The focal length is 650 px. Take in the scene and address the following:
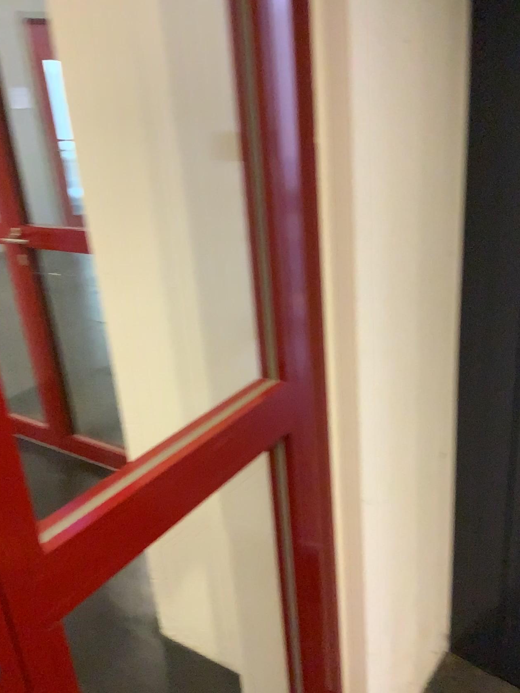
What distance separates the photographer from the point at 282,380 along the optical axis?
1095 millimetres

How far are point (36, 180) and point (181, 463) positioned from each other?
2041 mm

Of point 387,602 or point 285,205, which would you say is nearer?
point 285,205

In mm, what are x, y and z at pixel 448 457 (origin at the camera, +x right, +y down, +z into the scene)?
(450, 265, 1561)

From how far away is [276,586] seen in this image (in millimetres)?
1338

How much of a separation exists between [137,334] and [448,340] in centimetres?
72

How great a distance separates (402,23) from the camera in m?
1.07

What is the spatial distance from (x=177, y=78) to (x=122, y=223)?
0.42m

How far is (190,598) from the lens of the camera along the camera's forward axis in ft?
6.20

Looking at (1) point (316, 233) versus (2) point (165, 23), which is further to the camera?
(2) point (165, 23)

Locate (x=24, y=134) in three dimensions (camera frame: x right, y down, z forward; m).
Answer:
(-0.89, -0.80, 2.46)

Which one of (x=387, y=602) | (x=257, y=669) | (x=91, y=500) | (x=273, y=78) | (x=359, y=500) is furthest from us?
(x=257, y=669)

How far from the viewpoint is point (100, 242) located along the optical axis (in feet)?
4.97

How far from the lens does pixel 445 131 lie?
124cm

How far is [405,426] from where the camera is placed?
129 centimetres

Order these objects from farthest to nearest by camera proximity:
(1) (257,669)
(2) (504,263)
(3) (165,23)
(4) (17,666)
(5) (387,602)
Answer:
(1) (257,669) > (5) (387,602) > (2) (504,263) > (3) (165,23) > (4) (17,666)

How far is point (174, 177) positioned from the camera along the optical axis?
129 cm

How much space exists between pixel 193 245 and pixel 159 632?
1.35 m

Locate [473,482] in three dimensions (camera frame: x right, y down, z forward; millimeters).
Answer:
(521, 331, 1598)

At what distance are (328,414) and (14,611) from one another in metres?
0.62

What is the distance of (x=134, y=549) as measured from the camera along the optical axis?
83cm

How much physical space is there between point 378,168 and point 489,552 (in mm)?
1083

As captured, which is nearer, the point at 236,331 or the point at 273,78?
the point at 273,78
